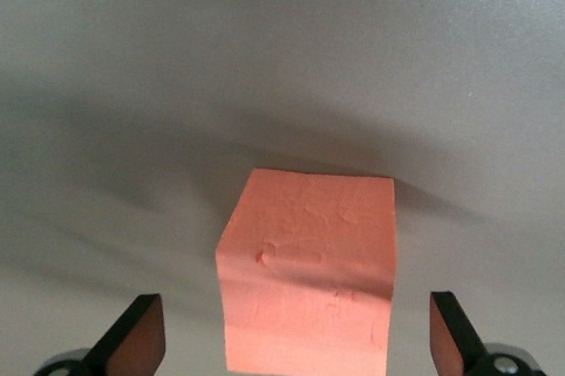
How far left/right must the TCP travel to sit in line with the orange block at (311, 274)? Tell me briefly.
Just about 5 millimetres to the right.
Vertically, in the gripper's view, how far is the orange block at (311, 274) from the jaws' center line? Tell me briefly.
Go 18 millimetres up.
